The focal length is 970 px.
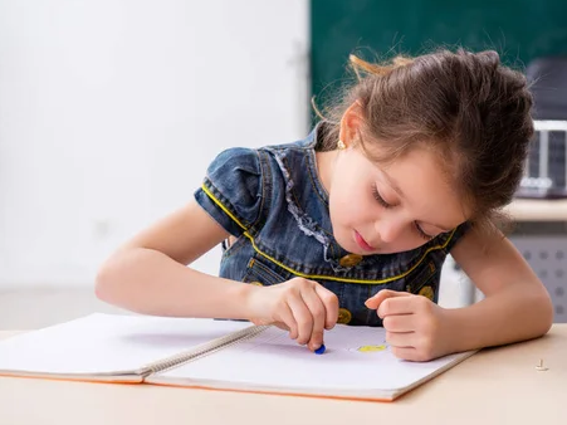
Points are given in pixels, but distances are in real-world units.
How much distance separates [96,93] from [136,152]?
13.8 inches

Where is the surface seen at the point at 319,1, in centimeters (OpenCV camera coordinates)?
(17, -96, 439)

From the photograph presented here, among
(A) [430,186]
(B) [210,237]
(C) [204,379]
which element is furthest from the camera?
(B) [210,237]

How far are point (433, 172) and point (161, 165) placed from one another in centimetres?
381

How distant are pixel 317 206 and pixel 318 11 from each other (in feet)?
10.3

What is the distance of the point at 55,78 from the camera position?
4.82 m

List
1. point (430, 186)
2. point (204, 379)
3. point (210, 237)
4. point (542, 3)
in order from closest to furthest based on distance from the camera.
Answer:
point (204, 379)
point (430, 186)
point (210, 237)
point (542, 3)

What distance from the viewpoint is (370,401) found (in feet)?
2.92

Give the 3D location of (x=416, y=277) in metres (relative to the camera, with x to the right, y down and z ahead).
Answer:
(0.20, 0.09, 1.41)

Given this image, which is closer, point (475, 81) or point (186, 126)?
point (475, 81)

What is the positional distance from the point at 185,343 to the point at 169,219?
0.83 feet

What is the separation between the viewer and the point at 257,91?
189 inches

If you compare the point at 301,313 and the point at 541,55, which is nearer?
the point at 301,313

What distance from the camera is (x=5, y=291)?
16.2 feet

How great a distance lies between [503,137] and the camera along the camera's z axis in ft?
3.78

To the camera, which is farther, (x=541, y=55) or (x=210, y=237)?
(x=541, y=55)

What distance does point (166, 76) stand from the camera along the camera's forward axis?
479 cm

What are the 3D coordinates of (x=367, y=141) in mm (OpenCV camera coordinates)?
(104, -88, 1192)

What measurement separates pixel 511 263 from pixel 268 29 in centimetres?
353

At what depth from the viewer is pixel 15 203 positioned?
4903mm

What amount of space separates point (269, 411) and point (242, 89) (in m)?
4.02

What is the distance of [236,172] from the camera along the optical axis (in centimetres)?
134

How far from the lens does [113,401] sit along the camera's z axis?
89 centimetres
